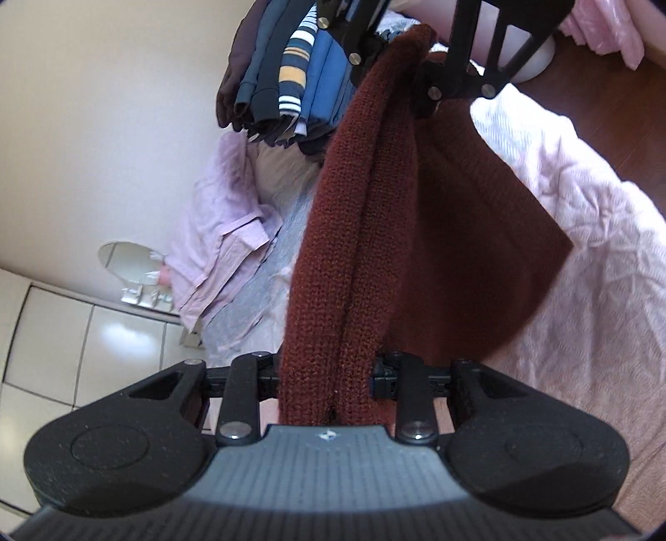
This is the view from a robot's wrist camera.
Between point (203,118) and point (169,66), which is further from where the shot was taken? Reply in plain English.
Point (203,118) sits farther back.
Between point (220,323) and point (525,338), which is further from where the shot was taken? Reply in plain English.
Point (220,323) sits farther back.
Between point (185,162) and point (245,33), which is further from where the shot was taken? Reply in plain English.
Point (185,162) sits farther back.
please estimate depth for point (94,308)
Reply in plain English.
172.4 cm, roughly.
how far between point (220,323) and point (169,66)
Reply in plain English.
The distance is about 103.1 cm.
